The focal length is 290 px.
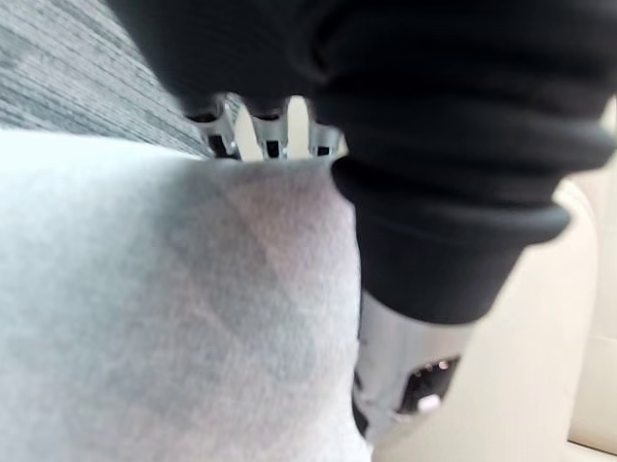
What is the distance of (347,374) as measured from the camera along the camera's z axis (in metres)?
0.124

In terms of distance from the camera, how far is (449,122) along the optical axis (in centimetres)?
4.4

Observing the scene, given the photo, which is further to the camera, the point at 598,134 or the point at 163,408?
the point at 163,408

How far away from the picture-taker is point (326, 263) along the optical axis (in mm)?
132

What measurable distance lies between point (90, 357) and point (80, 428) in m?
0.022

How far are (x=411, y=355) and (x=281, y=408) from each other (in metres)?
0.067

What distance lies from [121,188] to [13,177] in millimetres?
39

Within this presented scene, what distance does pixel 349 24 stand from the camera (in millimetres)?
50

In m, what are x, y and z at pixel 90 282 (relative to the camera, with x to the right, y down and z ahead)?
(-0.077, 0.018, 0.105)

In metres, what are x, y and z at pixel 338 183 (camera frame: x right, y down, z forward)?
(0.006, -0.010, 0.061)

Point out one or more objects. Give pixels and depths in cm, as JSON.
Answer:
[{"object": "cushion", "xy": [142, 310], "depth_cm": 10.7}]

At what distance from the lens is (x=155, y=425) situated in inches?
3.85

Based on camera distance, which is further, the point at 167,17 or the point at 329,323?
the point at 329,323

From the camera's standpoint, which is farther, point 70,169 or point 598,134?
point 70,169

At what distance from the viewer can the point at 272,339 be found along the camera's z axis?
115 mm

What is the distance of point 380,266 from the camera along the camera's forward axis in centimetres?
5.8

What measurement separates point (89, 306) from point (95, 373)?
0.073 feet

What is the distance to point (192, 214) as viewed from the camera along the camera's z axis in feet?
0.396
